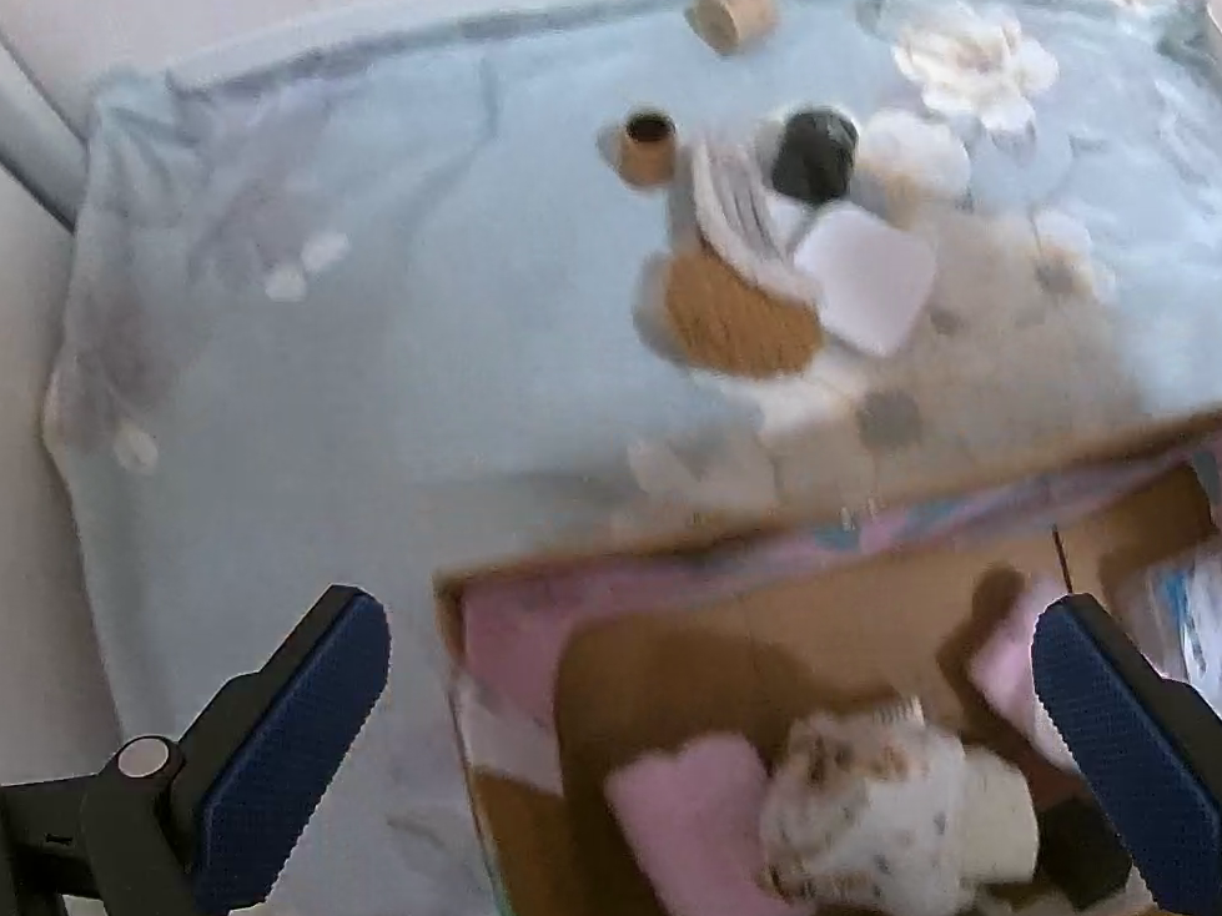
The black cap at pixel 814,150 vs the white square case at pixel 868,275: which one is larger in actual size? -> the white square case
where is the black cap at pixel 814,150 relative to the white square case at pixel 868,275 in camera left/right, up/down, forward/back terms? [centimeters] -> left by 2.3 centimetres, up by 5.5 centimetres, back by 0.6 centimetres
